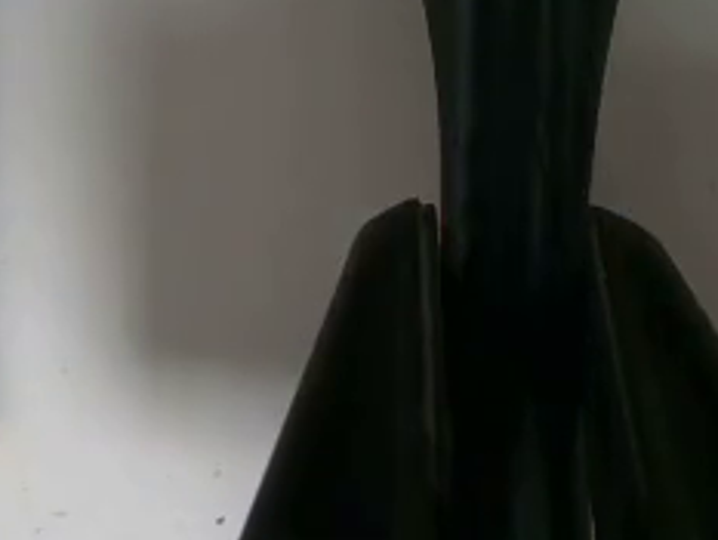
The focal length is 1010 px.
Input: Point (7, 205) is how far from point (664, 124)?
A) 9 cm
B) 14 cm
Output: A) 9 cm
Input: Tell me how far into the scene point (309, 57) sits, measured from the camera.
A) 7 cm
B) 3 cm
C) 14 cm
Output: C) 14 cm
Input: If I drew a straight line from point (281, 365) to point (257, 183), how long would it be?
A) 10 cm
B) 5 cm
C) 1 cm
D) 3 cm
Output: D) 3 cm
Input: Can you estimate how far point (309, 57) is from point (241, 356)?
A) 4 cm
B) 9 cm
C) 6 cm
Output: A) 4 cm
